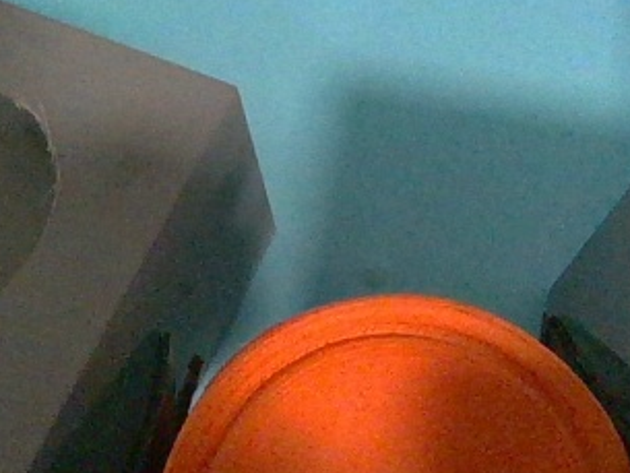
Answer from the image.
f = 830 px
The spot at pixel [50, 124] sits 156 millimeters from the camera.
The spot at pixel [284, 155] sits 244 millimeters from the camera.
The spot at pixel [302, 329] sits 84 millimeters from the camera.
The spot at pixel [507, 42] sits 254 millimeters from the camera.
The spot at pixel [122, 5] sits 268 millimeters from the camera.
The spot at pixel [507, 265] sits 228 millimeters from the camera.
